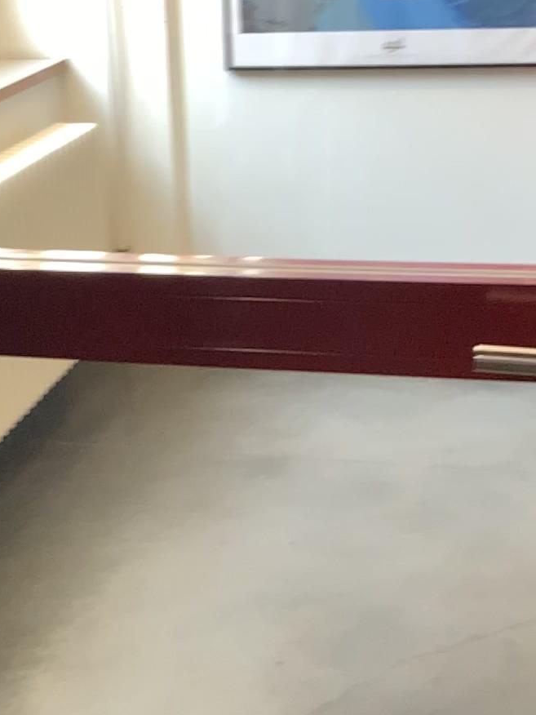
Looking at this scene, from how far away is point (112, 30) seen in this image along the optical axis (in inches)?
154

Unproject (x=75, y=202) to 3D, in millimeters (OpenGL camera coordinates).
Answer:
(-540, 432, -3728)

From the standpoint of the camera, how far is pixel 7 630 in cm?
268

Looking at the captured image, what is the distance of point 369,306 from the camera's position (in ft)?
3.92

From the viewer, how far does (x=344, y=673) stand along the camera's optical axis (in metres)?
2.51

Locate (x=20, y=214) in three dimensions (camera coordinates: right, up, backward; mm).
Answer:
(-640, 367, -3426)

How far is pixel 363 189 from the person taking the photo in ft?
12.9

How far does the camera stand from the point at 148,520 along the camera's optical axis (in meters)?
3.12

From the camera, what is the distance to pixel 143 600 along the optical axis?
2783 mm

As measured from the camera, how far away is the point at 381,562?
2.91 metres

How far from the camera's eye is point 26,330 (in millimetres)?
1277

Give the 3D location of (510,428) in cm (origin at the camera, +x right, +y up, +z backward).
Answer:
(64, -19, -353)
